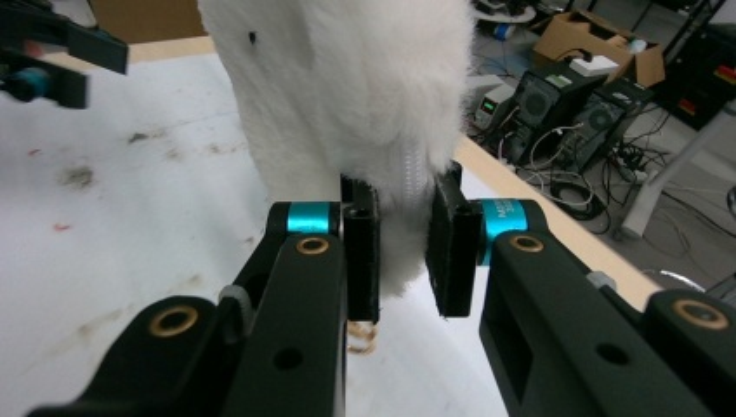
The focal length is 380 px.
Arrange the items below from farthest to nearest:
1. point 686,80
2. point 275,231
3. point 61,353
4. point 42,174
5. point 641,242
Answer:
point 686,80 > point 641,242 > point 42,174 > point 61,353 > point 275,231

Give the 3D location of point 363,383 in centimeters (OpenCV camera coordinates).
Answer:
(-0.2, 11.3, 24.4)

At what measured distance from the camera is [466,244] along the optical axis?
89 millimetres

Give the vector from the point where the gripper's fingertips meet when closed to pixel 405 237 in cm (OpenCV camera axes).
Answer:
(0.3, 0.2, 0.3)

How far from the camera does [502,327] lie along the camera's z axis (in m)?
0.078

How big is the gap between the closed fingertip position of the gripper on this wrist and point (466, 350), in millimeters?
197

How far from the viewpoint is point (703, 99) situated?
2.079 metres

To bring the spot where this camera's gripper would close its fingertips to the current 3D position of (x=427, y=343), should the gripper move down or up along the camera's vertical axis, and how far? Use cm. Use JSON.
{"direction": "down", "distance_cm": 9.0}

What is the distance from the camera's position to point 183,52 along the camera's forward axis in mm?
498

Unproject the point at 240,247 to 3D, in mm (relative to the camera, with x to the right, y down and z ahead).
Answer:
(-100, 31, 298)

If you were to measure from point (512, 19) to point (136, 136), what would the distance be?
279.1 centimetres

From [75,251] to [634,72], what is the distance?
2524 millimetres

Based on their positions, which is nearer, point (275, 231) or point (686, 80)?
point (275, 231)

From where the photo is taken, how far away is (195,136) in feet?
1.238

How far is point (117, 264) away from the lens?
26.9 centimetres

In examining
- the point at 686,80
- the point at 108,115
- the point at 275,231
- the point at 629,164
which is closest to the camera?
the point at 275,231

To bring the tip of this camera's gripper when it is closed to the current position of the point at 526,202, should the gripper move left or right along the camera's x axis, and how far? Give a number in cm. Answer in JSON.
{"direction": "right", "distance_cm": 3.0}

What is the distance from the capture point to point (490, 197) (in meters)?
0.400

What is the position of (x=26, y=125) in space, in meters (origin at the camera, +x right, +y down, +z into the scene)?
(-0.315, -0.076, 0.347)

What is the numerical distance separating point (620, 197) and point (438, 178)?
5.868ft

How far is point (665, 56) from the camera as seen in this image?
87.16 inches

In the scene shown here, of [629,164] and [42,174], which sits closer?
[42,174]

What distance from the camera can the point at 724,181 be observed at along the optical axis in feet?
5.996

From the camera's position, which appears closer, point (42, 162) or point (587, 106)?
point (42, 162)

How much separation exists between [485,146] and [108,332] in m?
1.608

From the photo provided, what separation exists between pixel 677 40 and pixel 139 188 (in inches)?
111.56

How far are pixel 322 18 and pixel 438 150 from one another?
4.5cm
